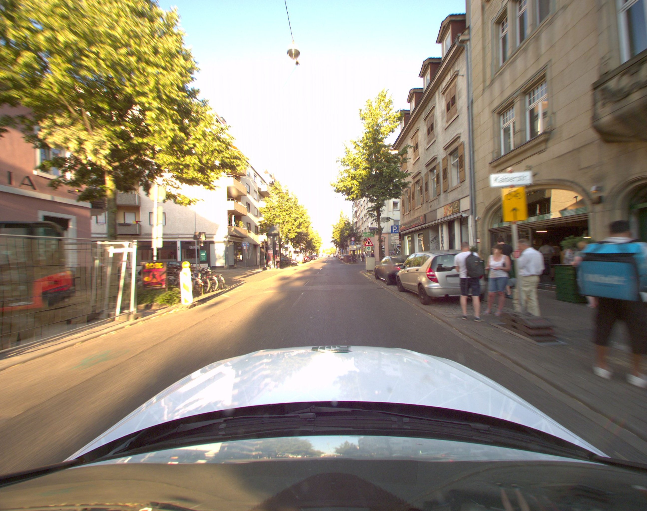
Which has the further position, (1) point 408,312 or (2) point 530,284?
(1) point 408,312

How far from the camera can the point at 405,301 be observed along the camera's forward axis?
26.1 feet

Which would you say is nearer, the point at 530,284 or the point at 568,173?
the point at 530,284

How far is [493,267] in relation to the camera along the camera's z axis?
5263mm

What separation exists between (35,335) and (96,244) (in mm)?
2494

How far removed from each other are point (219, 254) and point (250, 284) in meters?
17.0

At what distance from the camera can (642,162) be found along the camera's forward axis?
18.4 ft

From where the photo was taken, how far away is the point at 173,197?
35.0ft

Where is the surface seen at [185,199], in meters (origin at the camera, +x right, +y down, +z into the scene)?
(-6.08, -2.32, 10.35)

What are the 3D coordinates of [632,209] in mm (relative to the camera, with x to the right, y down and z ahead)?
(7907, -1141, 6291)

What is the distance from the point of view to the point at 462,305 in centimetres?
680

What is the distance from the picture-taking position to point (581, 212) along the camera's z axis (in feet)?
24.2

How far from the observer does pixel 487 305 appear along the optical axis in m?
6.55

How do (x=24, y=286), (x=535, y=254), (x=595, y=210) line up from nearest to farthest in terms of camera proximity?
1. (x=535, y=254)
2. (x=24, y=286)
3. (x=595, y=210)

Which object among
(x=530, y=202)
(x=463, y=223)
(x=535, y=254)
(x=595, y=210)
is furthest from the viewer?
(x=463, y=223)

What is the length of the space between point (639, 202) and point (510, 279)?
4412 mm

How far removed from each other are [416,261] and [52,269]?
9.38m

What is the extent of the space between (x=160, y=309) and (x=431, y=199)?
53.8 feet

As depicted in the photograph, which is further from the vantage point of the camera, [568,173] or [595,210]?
[568,173]

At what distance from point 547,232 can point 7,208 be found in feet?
75.4

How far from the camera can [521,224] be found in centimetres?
940

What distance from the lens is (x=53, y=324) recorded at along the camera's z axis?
5.83m

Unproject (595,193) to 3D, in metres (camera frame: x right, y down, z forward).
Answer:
(7.28, -1.62, 6.58)
